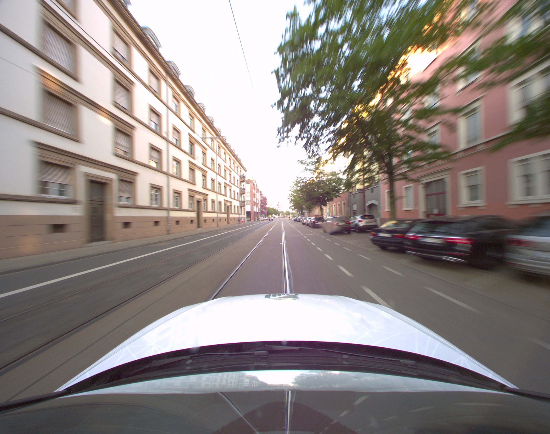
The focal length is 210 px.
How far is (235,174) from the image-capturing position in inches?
1863

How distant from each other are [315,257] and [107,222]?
12.8m

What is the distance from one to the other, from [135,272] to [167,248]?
518cm

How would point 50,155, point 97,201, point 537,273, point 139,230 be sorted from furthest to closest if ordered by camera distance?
point 139,230, point 97,201, point 50,155, point 537,273

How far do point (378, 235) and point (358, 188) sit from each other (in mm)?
21562

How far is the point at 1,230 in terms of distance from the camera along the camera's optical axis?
7.68 m

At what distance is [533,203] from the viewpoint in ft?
28.5

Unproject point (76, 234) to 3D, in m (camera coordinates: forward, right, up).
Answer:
(10.44, -10.29, -0.92)

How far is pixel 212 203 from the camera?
31.6 m

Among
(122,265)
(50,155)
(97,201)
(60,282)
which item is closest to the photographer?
(60,282)

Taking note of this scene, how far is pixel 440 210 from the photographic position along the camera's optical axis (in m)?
14.3

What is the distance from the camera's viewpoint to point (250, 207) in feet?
260

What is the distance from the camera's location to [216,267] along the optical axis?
6357 mm

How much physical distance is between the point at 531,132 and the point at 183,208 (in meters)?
23.4

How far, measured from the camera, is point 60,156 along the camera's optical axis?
9785mm

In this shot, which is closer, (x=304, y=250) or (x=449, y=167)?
(x=304, y=250)

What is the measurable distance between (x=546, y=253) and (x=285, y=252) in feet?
22.5

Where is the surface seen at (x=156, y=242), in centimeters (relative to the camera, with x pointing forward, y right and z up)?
(1387, -825, -180)

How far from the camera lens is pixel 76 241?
10.4 metres

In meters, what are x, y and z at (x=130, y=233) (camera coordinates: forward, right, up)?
(14.29, -10.29, -1.21)

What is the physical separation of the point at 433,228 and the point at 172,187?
2039 cm

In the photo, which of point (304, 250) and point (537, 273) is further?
point (304, 250)

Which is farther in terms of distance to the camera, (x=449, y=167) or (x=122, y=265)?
(x=449, y=167)
